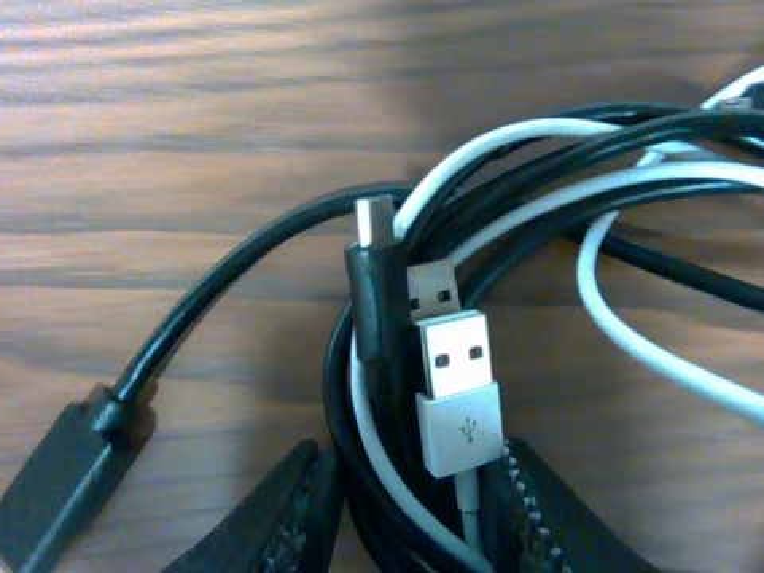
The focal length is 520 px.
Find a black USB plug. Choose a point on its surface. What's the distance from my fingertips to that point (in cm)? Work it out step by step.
Where the fingertips would meet: at (406, 470), depth: about 9.5 cm
Black USB plug: at (69, 476), depth: about 9.2 cm
Forward = object depth - fingertip depth = 9.2 - 9.5 = -0.3 cm
Right of the fingertips: about -6.1 cm
Down from the fingertips: about 0.0 cm
Total distance = sqrt(forward^2 + right^2 + down^2) = sqrt((-0.3)^2 + (-6.1)^2 + 0.0^2) = 6.1 cm
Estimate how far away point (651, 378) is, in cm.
10.0
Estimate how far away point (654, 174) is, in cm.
9.1
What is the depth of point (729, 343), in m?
0.101
